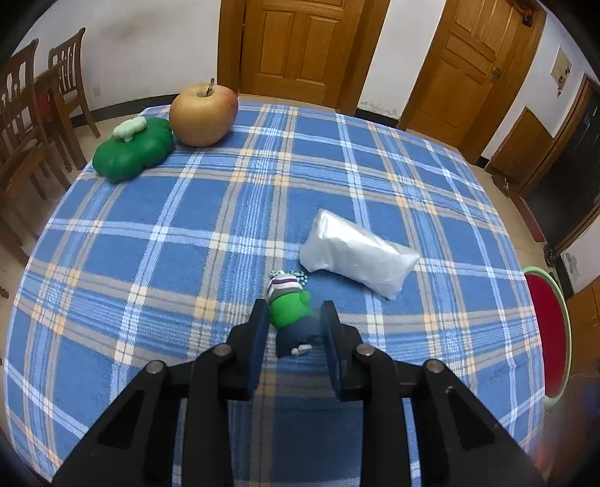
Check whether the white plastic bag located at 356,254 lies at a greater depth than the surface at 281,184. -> nope
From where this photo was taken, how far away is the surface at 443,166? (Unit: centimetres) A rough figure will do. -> The surface at 443,166 sits about 27 centimetres away.
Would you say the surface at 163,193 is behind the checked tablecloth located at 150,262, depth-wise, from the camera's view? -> yep
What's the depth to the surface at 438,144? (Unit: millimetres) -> The depth is 1662 millimetres.
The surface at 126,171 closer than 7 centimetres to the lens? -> nope
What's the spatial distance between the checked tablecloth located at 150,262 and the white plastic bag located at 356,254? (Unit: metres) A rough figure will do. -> I'd say 0.13 metres.
